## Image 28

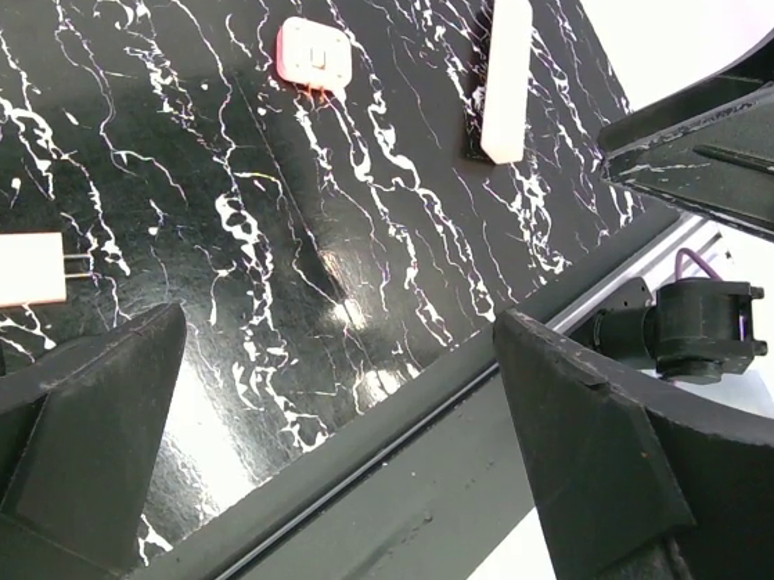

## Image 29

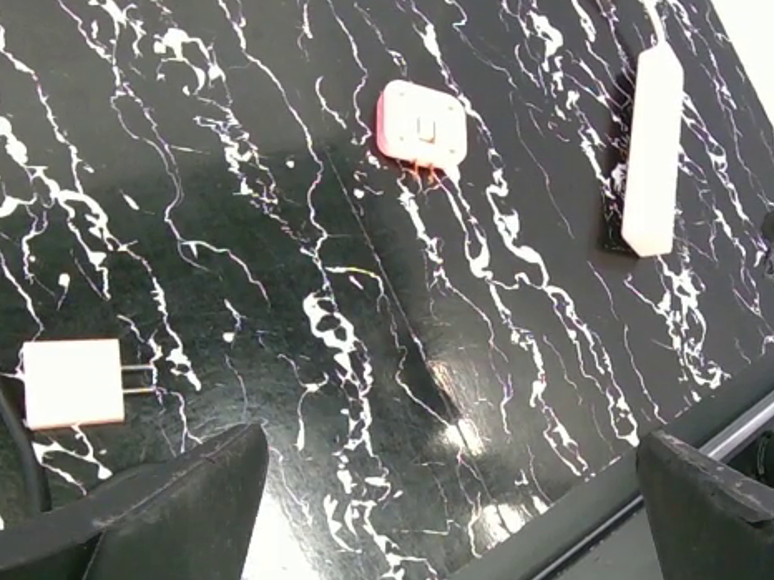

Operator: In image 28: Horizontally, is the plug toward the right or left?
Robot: left
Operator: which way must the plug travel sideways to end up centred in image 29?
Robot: right
